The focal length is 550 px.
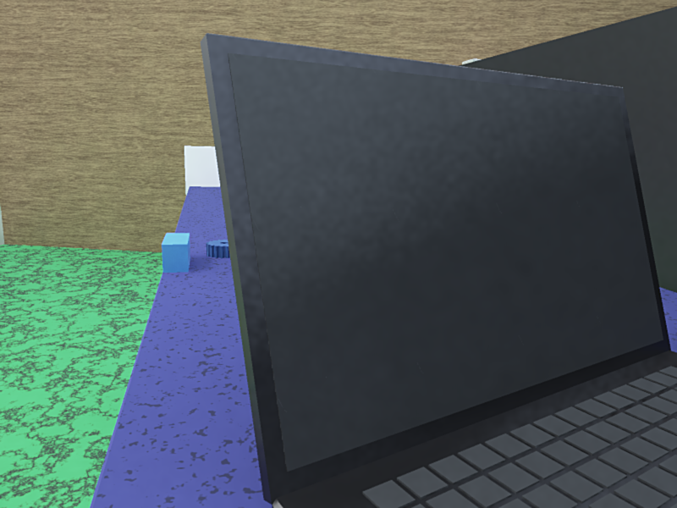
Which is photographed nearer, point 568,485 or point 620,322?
point 568,485

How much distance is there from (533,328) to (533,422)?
0.193 ft

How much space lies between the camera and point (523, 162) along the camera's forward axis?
0.345 meters

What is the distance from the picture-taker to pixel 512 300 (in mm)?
323

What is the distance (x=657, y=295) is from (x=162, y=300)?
0.431 metres

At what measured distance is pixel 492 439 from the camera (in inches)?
10.93

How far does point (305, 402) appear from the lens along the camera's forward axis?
243mm

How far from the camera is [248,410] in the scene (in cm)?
32.8

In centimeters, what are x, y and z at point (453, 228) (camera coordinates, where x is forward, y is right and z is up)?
(30.5, 6.4, 1.4)

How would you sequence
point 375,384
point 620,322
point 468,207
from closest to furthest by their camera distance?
point 375,384 < point 468,207 < point 620,322

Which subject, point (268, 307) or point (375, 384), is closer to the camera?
point (268, 307)

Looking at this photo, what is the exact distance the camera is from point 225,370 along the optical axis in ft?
1.253

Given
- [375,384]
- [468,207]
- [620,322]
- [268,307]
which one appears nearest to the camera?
[268,307]

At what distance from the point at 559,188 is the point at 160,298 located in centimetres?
38.3

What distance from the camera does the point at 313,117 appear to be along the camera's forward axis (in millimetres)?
265

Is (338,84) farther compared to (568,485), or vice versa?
(338,84)

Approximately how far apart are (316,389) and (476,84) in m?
0.207

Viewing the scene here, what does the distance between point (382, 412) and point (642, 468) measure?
0.412ft

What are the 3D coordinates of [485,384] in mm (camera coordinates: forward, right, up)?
(302, 81, -73)

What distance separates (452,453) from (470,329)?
2.68 inches

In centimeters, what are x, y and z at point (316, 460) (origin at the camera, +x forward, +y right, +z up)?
(24.2, -1.0, -9.1)

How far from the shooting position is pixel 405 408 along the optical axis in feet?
0.891

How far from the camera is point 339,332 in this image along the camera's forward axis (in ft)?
0.842
